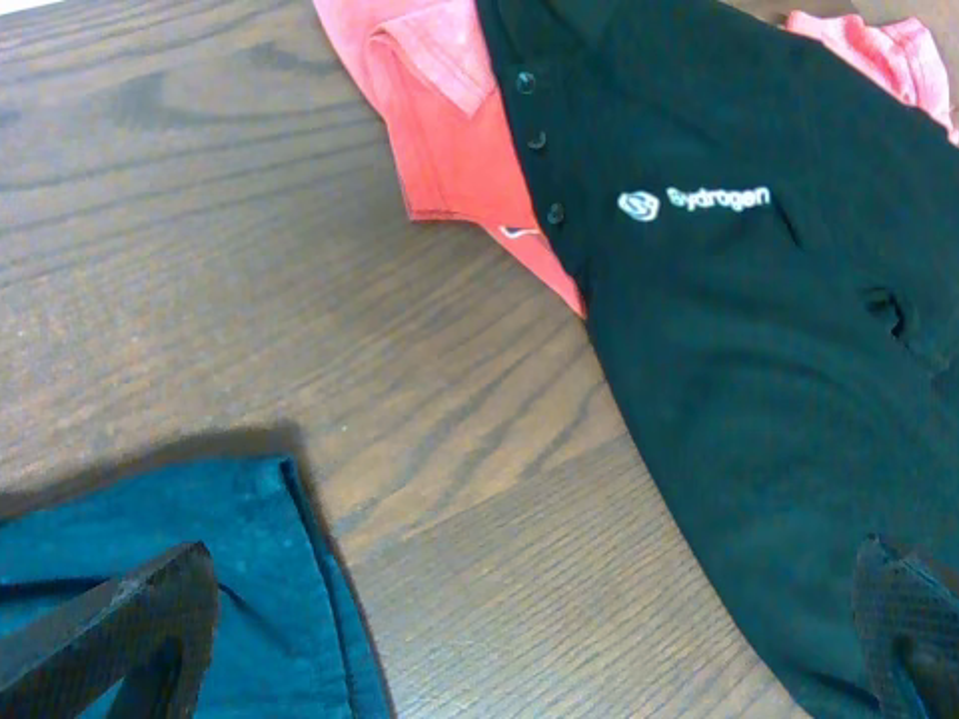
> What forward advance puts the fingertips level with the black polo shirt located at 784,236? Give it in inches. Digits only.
11.0
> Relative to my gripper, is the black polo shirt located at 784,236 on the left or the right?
right
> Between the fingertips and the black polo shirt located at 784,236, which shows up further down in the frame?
the fingertips
